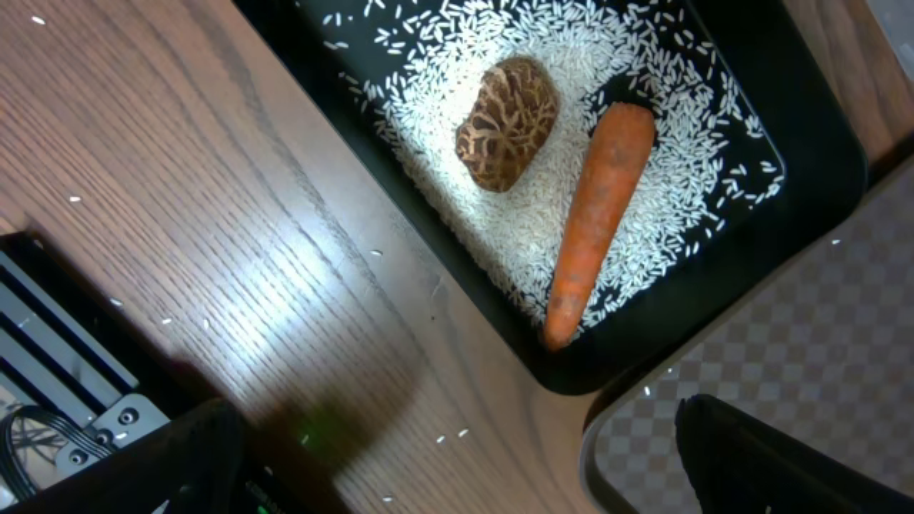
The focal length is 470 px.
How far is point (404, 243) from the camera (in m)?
0.260
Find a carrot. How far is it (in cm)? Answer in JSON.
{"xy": [623, 134], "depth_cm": 22.1}
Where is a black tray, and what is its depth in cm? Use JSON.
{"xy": [750, 29], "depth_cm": 21.8}
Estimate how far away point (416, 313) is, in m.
0.269
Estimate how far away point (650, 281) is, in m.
0.266
